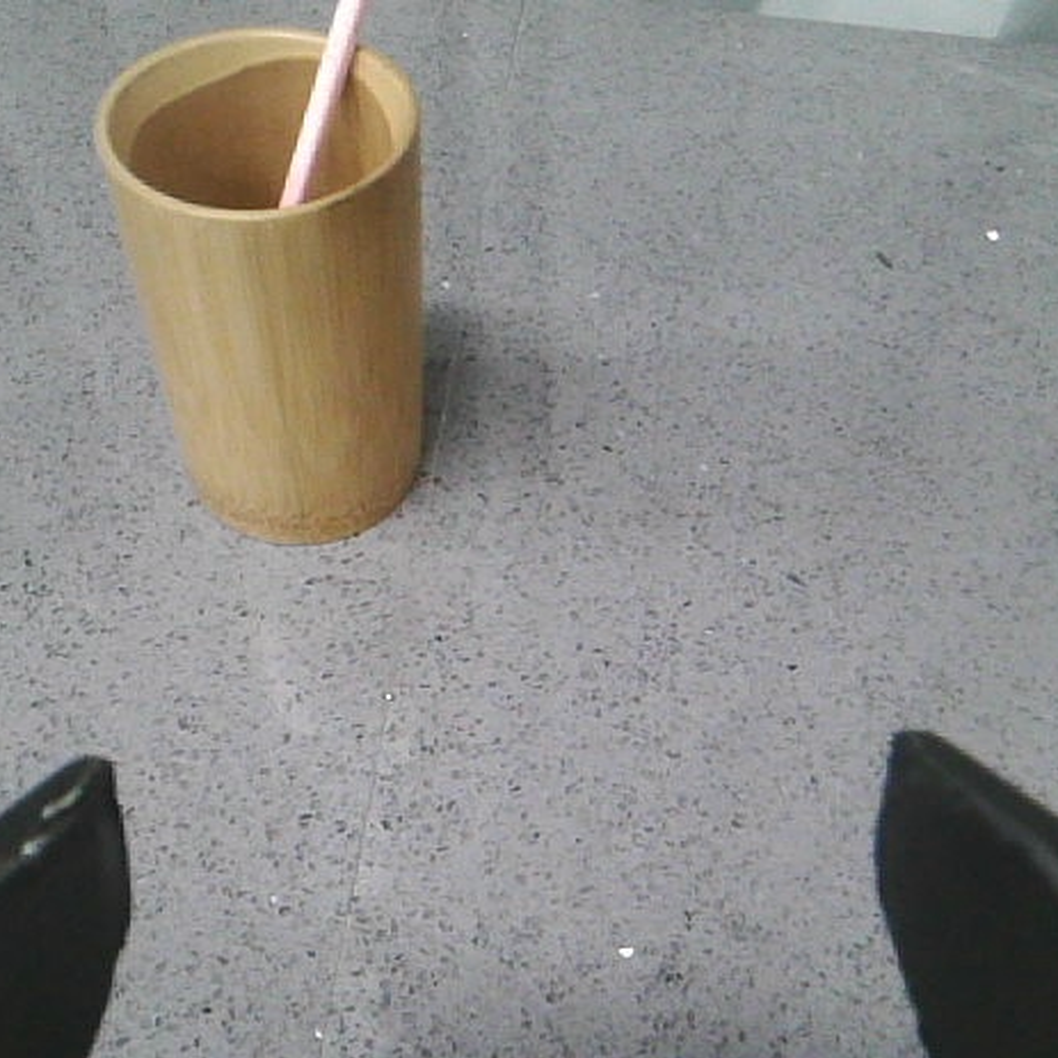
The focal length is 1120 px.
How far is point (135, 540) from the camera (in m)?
0.36
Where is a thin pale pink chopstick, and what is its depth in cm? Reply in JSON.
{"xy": [337, 55], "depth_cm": 29.8}
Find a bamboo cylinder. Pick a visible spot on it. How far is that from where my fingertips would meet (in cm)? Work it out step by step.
Where the fingertips would meet: at (524, 830), depth ≈ 11.7 cm
Bamboo cylinder: at (282, 309), depth ≈ 27.8 cm
Forward = object depth - fingertip depth = 27.8 - 11.7 = 16.1 cm
Right of the fingertips ≈ -5.6 cm
Down from the fingertips ≈ -8.4 cm
Straight-line distance = √(forward² + right² + down²) = √(16.1² + (-5.6)² + (-8.4)²) = 19.0 cm
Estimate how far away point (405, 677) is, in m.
0.33
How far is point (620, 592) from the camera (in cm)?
35.6
